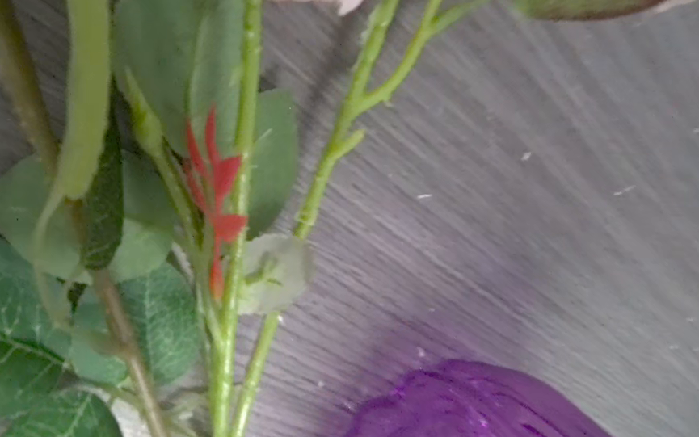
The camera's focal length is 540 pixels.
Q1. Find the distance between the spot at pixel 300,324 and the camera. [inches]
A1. about 6.5 in

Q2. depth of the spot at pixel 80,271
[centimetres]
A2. about 10.0 cm

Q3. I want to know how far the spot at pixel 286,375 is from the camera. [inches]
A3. about 6.6 in

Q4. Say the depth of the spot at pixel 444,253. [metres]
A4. about 0.191 m

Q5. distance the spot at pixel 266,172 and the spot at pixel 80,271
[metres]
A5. about 0.049 m

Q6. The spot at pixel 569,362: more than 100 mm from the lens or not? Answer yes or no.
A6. yes

